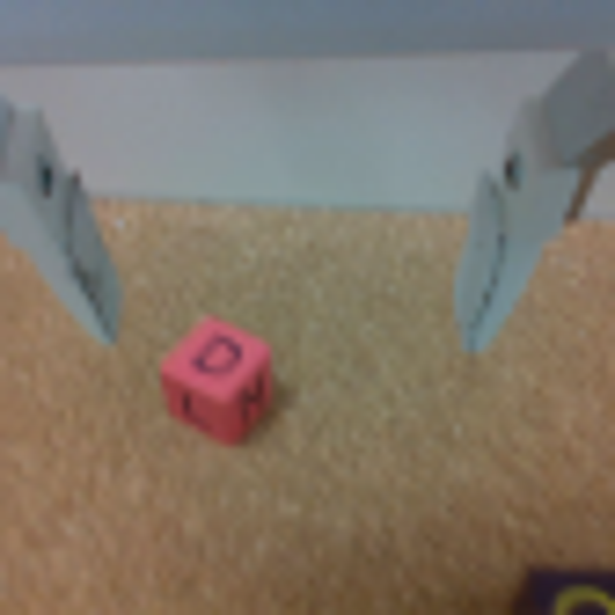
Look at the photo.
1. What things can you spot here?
I can see two gripper jaws, a lettered cube, a tan speckled surface and part of a dark object with a yellow marking.
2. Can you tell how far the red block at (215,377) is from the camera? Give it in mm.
roughly 314mm
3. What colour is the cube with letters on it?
The cube is pinkish red.
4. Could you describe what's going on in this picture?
A gripper's two pale grey jaws are open above a speckled tan surface, with a small lettered cube lying between and below them. Part of a dark object with a yellow marking shows in the bottom right corner. A pale band and a bluish-grey strip run across the top.
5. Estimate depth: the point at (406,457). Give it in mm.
roughly 331mm
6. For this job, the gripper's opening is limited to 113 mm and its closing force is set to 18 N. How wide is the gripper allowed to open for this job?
Up to 113 mm.
